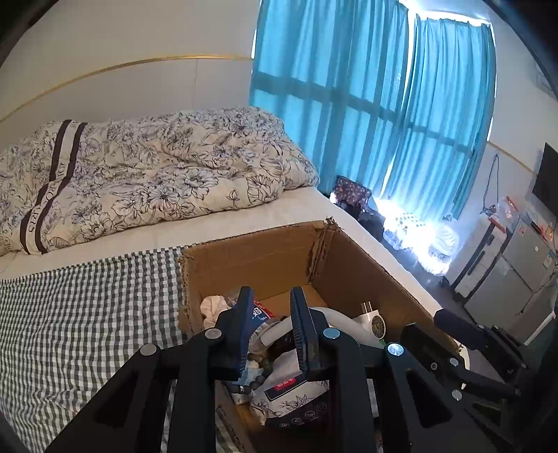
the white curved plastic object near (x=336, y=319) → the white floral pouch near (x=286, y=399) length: 11.6 cm
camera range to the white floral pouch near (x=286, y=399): 17.1 cm
